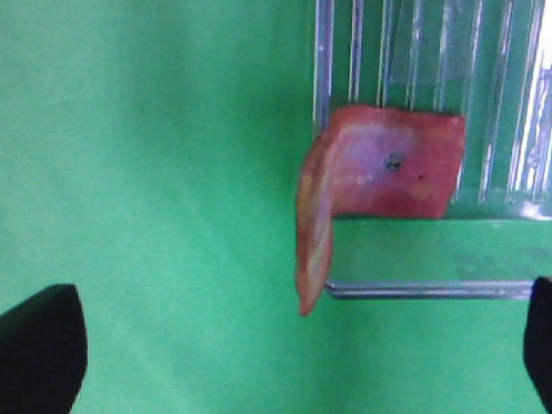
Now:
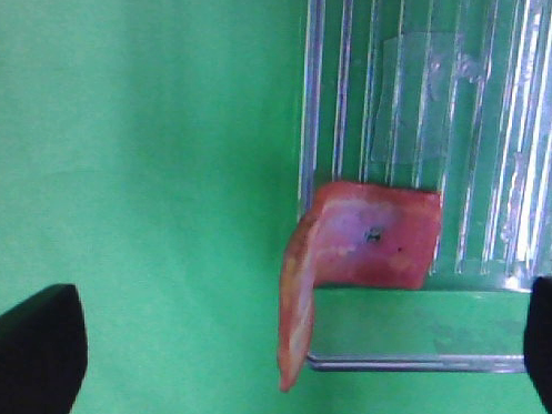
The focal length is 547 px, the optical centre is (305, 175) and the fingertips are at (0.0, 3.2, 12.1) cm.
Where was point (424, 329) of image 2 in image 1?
[447, 257]
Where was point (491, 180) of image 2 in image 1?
[519, 100]
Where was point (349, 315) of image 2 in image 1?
[368, 245]
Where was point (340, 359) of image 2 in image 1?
[360, 287]
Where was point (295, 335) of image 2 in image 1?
[314, 259]
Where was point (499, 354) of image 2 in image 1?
[526, 280]
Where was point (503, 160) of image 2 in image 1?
[533, 78]
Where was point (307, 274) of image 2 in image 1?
[325, 198]
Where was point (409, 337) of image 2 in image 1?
[431, 265]
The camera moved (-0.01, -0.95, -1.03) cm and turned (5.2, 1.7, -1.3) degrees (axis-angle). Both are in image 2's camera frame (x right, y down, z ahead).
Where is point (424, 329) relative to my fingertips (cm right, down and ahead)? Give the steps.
Same point in image 1: (447, 257)
Lens distortion: small
With the camera's turn undone = (447, 257) rotated by (-5.2, -1.7, 1.3) degrees = (430, 311)
Parallax in y = 311 - 329 = -18 px
Pixels from centre = 311 - 175 = 136 px
Depth = (focal length × move down - pixels from centre × move ahead) / parallax = (547 × (-0.95) - 136 × (-1.03)) / (-18) = (-519.65 - (-140.08)) / (-18) = -379.57 / (-18) = 21.1 cm
Right of the camera = (x - centre x) × depth / focal length = (424 - 305) × 21.1 / 547 = 4.6 cm
Down from the camera = (y - centre y) × depth / focal length = (329 - 175) × 21.1 / 547 = 5.9 cm
From the fingertips = (right, down, depth) - fingertips = (4.6, 5.9, 21.1) - (0.0, 3.2, 12.1) = (4.6, 2.7, 9.0) cm
Between the fingers? no
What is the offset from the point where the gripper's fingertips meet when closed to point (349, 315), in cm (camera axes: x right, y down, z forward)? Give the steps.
Same point in image 1: (368, 245)
Lens distortion: small
With the camera's turn undone = (368, 245) rotated by (-5.2, -1.7, 1.3) degrees = (350, 297)
Parallax in y = 297 - 315 = -18 px
Pixels from centre = 297 - 175 = 122 px
Depth = (focal length × move down - pixels from centre × move ahead) / parallax = (547 × (-0.95) - 122 × (-1.03)) / (-18) = (-519.65 - (-125.66)) / (-18) = -393.99 / (-18) = 21.9 cm
Right of the camera = (x - centre x) × depth / focal length = (349 - 305) × 21.9 / 547 = 1.8 cm
Down from the camera = (y - centre y) × depth / focal length = (315 - 175) × 21.9 / 547 = 5.6 cm
From the fingertips = (right, down, depth) - fingertips = (1.8, 5.6, 21.9) - (0.0, 3.2, 12.1) = (1.8, 2.4, 9.8) cm
Between the fingers? no
